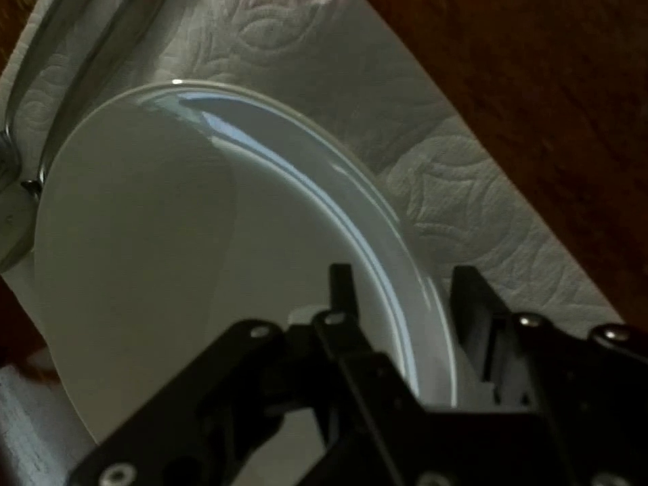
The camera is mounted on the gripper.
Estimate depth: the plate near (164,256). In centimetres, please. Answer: The plate near (164,256) sits about 23.5 centimetres away.
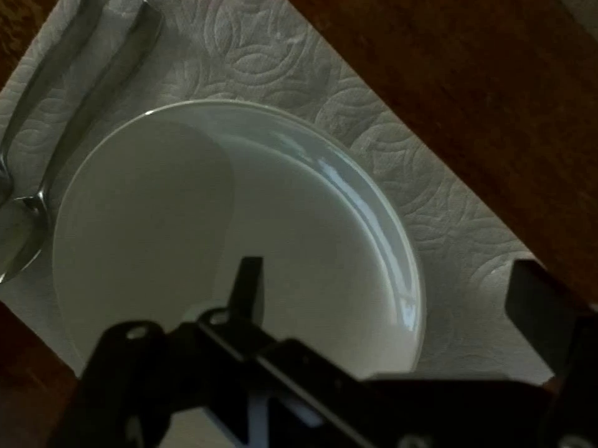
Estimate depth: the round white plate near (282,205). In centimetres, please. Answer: The round white plate near (282,205) sits about 25.7 centimetres away.
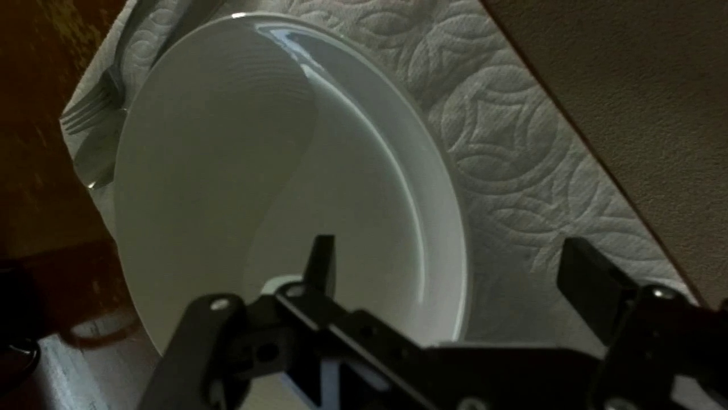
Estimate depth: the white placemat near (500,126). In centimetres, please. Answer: The white placemat near (500,126) sits about 17.5 centimetres away.
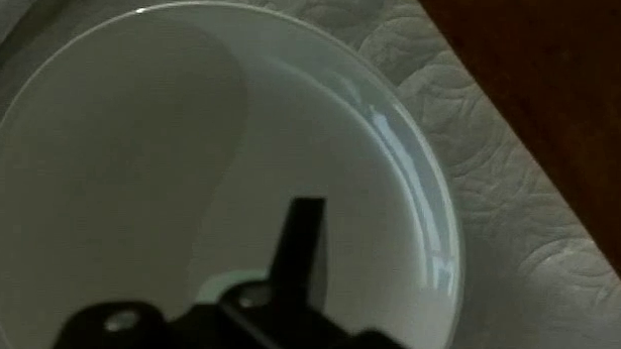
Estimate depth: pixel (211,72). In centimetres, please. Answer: Pixel (211,72) sits about 32.8 centimetres away.
